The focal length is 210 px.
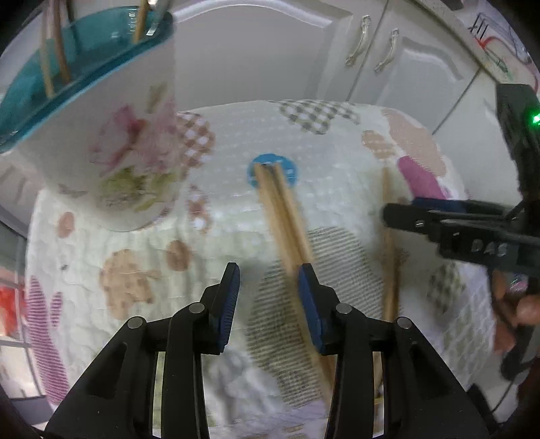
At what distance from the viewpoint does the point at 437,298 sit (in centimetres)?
13.3

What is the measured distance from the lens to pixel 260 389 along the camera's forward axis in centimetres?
9.8

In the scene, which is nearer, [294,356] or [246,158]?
[294,356]

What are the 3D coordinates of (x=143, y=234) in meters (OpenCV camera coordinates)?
(-0.089, 0.010, 0.132)

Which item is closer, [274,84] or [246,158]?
[246,158]

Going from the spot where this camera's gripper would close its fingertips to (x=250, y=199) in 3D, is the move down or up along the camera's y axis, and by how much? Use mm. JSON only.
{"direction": "up", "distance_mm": 51}

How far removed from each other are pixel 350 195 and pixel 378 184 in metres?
0.040

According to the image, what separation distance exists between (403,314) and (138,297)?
19.5 cm

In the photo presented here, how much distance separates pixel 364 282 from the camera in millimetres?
135

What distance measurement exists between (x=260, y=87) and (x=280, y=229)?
0.258 meters

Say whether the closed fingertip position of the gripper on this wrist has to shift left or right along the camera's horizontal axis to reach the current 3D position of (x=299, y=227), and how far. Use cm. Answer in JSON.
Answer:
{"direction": "right", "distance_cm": 2.3}

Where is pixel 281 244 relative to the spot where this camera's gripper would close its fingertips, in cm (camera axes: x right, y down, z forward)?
(1.0, -1.9, 1.0)

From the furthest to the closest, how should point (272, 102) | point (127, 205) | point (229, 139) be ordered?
1. point (272, 102)
2. point (229, 139)
3. point (127, 205)

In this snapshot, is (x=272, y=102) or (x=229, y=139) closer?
(x=229, y=139)

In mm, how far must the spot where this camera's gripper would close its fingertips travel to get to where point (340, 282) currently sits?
52

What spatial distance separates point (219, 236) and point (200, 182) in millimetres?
47

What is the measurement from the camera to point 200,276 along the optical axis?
12.5 cm

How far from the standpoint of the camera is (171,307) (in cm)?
11.4

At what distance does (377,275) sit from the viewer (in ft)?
0.455

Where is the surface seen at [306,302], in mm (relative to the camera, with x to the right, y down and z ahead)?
(19, 39, 94)

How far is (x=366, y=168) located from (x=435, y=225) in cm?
10.5

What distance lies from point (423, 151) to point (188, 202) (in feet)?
0.990

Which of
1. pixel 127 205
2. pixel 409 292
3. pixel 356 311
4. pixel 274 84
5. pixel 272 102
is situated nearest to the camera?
pixel 356 311

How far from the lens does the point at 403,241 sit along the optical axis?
0.154 meters

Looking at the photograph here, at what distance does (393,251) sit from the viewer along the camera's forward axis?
14.9 centimetres

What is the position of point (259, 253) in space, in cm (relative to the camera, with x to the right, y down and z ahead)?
(-0.5, 2.2, 13.7)

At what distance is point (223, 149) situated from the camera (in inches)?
6.72
